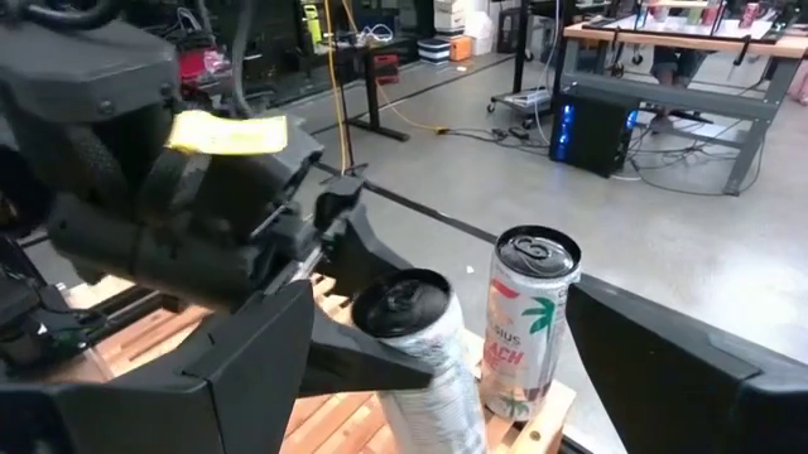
In reality, the white can is five centimetres wide.
